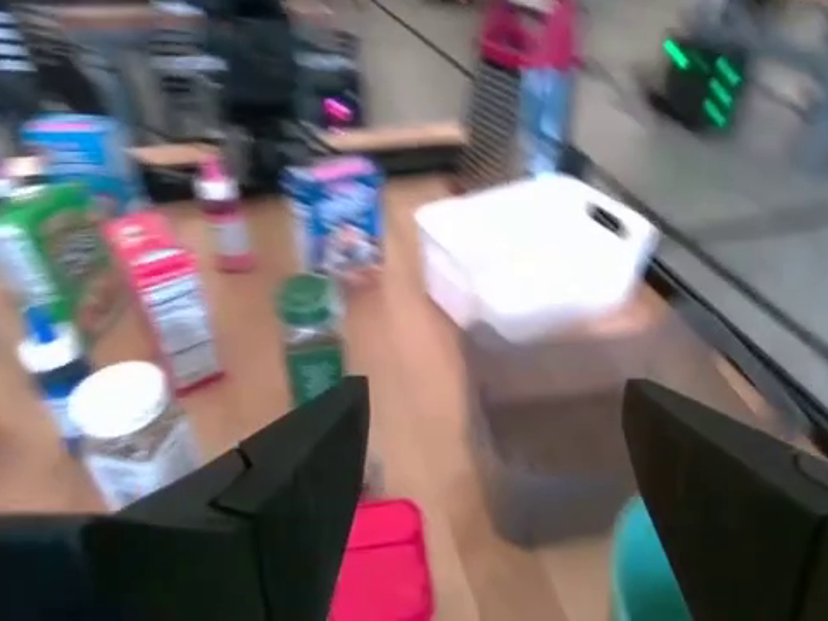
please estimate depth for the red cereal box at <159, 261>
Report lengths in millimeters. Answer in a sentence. The red cereal box at <159, 261> sits 377 millimeters from the camera.
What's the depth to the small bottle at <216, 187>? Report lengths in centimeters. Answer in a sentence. The distance from the camera to the small bottle at <216, 187> is 53.0 centimeters.
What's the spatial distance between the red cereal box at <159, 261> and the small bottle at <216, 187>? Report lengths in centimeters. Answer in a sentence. The real-world distance between the red cereal box at <159, 261> and the small bottle at <216, 187> is approximately 17.6 centimeters.
